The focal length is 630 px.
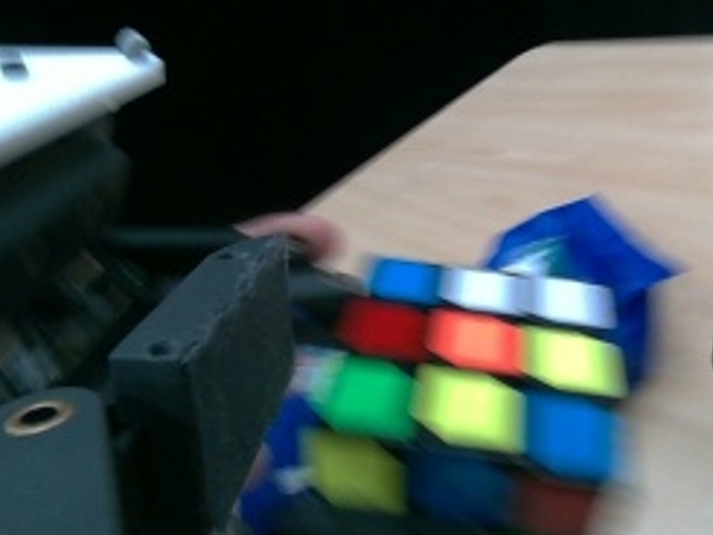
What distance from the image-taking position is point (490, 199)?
1.396 ft

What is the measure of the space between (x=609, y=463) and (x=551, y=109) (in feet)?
1.441

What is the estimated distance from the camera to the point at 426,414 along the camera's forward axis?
11.3 centimetres

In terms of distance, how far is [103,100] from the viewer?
0.442 ft

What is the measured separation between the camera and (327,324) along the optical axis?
0.178 m

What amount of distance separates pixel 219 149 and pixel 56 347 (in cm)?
90.8

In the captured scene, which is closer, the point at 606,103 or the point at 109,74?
the point at 109,74

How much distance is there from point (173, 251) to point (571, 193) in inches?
11.03

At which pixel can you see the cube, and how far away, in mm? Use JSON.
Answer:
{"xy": [464, 396], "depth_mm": 117}

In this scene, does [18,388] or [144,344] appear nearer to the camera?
[144,344]

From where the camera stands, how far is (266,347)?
89 mm

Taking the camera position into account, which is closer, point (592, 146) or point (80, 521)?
point (80, 521)

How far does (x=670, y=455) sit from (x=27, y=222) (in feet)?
0.711

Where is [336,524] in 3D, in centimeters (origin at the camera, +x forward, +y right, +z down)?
(11.1, -0.3, 4.4)

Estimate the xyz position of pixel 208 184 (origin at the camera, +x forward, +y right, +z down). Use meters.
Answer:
(1.023, -0.226, -0.130)

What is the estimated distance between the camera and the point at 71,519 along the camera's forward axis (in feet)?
0.176

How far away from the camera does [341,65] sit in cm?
111.0

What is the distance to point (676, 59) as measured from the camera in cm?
47.2
